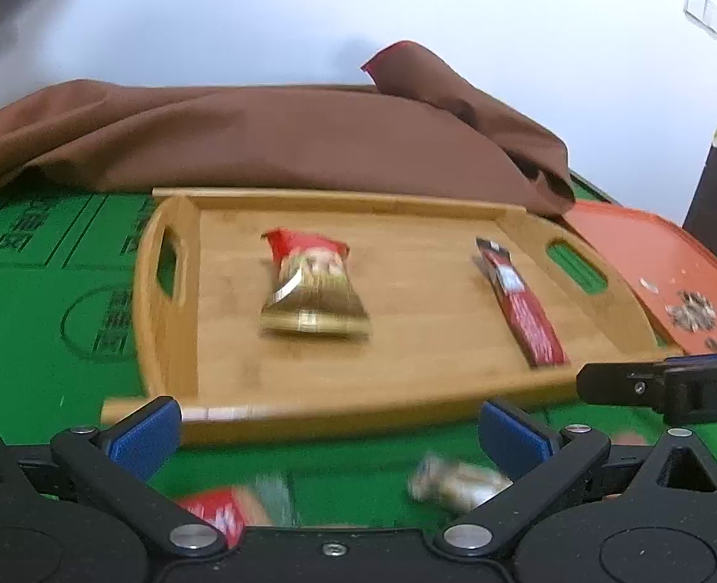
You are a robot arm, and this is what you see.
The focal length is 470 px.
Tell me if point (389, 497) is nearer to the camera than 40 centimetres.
yes
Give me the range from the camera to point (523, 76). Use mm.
957 millimetres
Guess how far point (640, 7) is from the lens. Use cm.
87.7 centimetres
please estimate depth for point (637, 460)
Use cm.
8.3 centimetres
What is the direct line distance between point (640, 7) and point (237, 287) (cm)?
123.3 centimetres
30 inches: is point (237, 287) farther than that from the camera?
no
